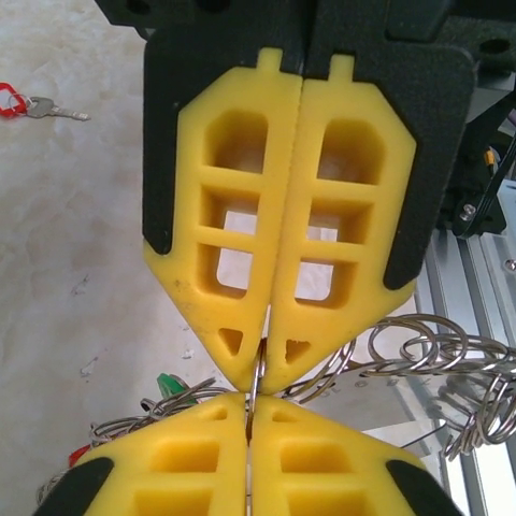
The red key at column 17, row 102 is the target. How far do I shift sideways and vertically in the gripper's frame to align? 188 millimetres to the left / 39 millimetres up.
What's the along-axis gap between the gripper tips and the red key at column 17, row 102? 289 millimetres.
